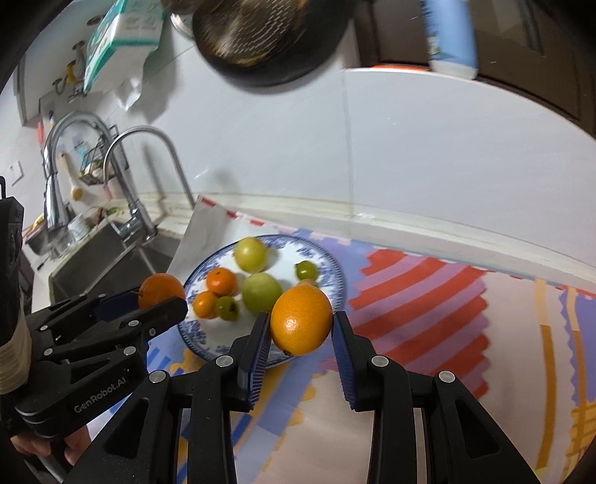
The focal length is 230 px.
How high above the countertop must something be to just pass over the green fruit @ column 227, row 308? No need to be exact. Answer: Roughly 25mm.
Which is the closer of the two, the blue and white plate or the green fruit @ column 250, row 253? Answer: The blue and white plate.
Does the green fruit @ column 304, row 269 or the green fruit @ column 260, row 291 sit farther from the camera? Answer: The green fruit @ column 304, row 269.
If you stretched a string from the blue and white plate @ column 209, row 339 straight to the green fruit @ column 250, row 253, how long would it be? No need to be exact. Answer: Roughly 123mm.
